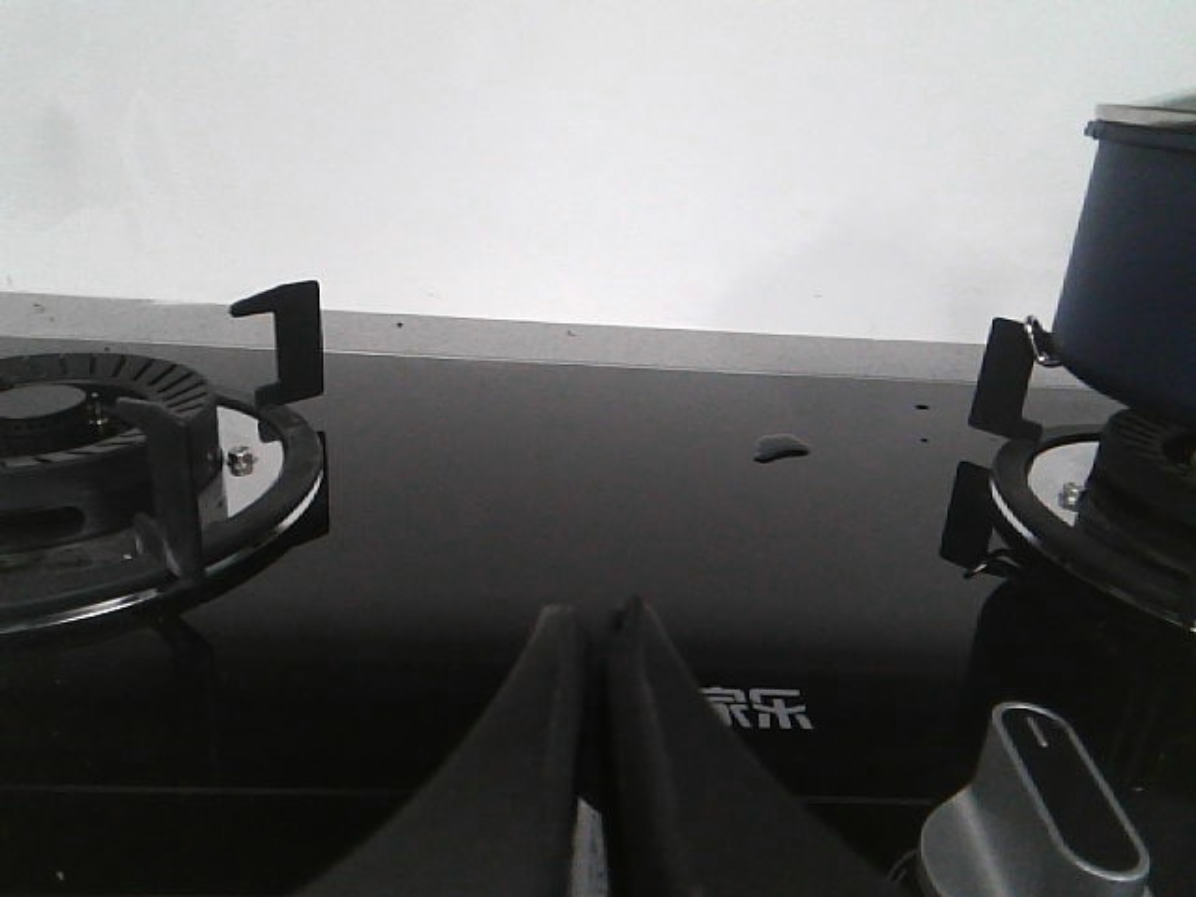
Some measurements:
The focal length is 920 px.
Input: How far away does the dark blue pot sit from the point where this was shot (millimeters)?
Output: 290
